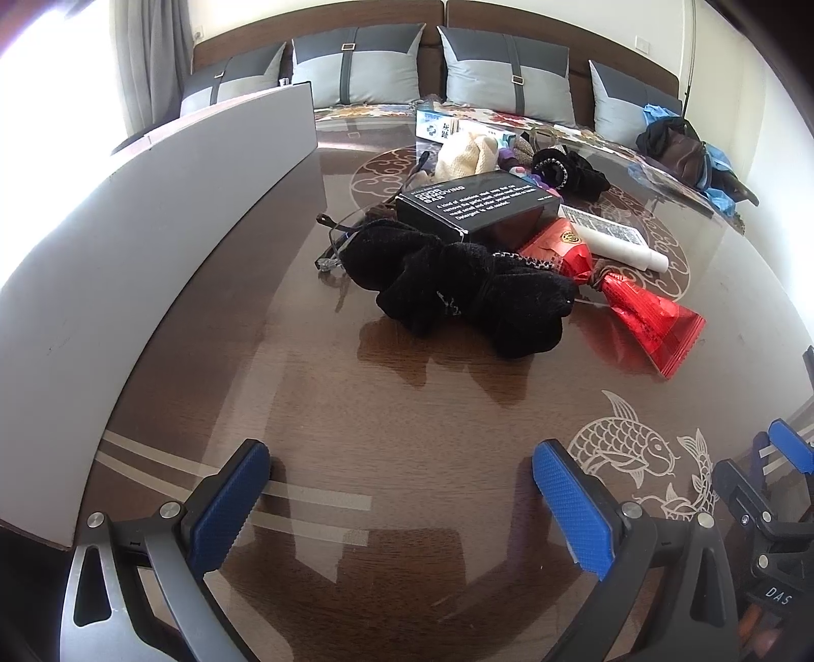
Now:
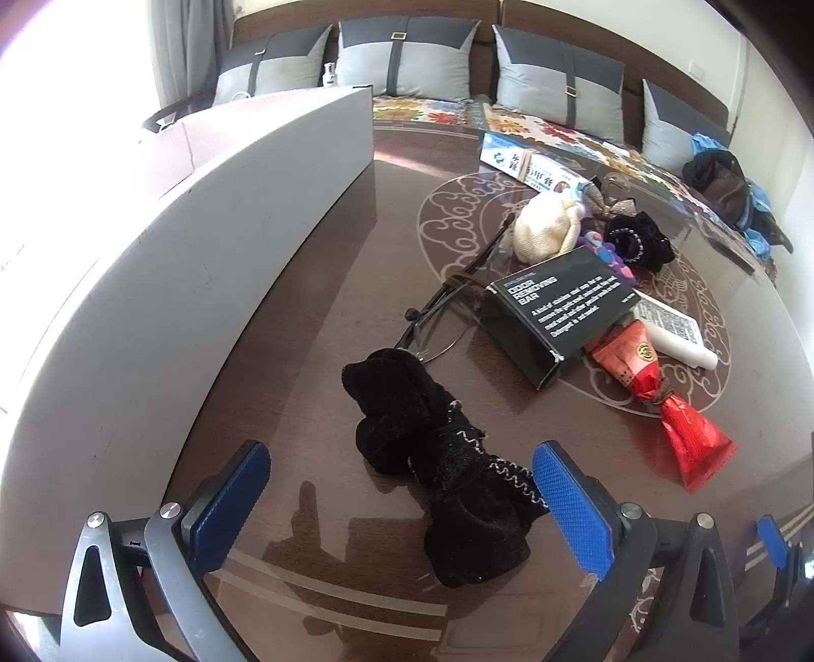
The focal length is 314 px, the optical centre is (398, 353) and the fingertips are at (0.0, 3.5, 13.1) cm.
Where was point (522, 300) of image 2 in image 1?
[427, 200]
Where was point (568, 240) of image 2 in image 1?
[480, 163]
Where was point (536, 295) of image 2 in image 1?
[442, 196]
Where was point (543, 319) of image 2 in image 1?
[448, 209]
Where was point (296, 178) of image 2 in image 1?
[240, 153]
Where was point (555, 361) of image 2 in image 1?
[461, 235]
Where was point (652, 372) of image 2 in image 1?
[582, 252]
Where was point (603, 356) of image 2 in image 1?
[530, 252]
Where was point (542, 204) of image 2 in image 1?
[454, 141]
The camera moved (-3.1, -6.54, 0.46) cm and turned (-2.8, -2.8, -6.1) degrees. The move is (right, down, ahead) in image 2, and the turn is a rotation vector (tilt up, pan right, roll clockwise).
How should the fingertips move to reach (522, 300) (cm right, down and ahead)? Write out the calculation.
Same point in image 1: (427, 200)
Lens distortion: too large to triangulate
Depth ≈ 15.5 cm
Right of the camera ≈ 6.5 cm
Down from the camera ≈ -2.8 cm
From the fingertips = (right, down, depth) - fingertips = (6.5, -2.8, 15.5) - (0.0, 3.5, 13.1) = (6.5, -6.3, 2.4) cm
Between the fingers? no
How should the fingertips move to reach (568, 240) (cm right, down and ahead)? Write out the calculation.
Same point in image 1: (480, 163)
Lens distortion: too large to triangulate
Depth ≈ 18.2 cm
Right of the camera ≈ 11.6 cm
Down from the camera ≈ -7.7 cm
From the fingertips = (right, down, depth) - fingertips = (11.6, -7.7, 18.2) - (0.0, 3.5, 13.1) = (11.6, -11.2, 5.1) cm
Between the fingers? no
